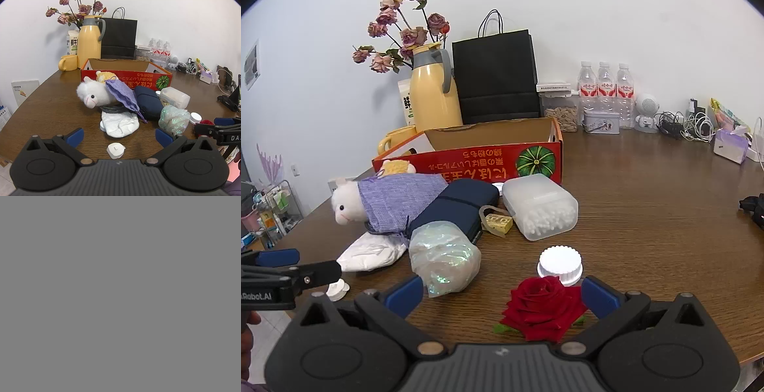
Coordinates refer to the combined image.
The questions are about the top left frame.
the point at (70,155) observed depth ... 6 centimetres
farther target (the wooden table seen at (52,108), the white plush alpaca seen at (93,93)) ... The wooden table
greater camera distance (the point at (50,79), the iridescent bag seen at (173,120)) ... The point at (50,79)
